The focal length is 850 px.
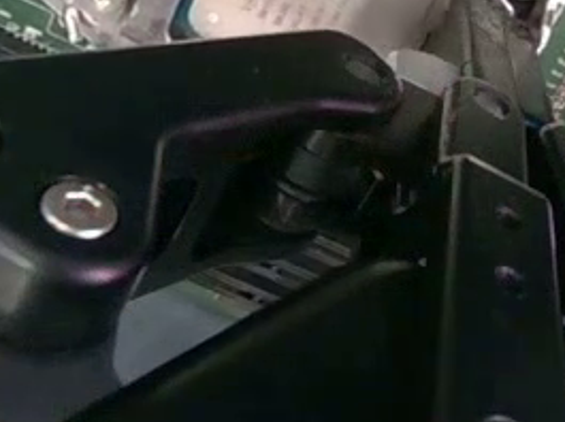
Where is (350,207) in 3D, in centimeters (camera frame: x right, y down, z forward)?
(0.9, -0.1, 11.2)

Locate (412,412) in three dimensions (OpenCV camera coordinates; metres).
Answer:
(0.011, 0.016, 0.070)

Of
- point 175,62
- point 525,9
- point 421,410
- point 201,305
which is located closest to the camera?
point 421,410

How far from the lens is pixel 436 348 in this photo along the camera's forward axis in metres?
0.07

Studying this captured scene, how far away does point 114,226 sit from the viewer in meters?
0.07

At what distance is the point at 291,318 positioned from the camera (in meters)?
0.08

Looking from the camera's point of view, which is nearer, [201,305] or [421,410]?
[421,410]

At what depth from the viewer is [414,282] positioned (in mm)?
86

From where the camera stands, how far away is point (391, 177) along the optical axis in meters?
0.11

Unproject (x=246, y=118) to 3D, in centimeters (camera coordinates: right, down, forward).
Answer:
(-0.4, -1.0, 9.4)

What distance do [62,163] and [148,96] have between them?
0.01 meters

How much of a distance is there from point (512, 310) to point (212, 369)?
0.03m

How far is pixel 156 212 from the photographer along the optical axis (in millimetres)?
79

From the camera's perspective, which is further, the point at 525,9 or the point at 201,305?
the point at 201,305

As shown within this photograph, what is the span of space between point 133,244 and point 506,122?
6.1 centimetres

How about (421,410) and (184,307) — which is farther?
(184,307)

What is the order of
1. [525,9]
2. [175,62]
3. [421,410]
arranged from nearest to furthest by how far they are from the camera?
[421,410] → [175,62] → [525,9]

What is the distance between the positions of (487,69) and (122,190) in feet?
0.23

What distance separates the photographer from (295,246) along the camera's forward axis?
11.1 centimetres

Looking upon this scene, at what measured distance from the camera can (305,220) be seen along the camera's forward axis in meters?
0.11

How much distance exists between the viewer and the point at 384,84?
11.0 centimetres
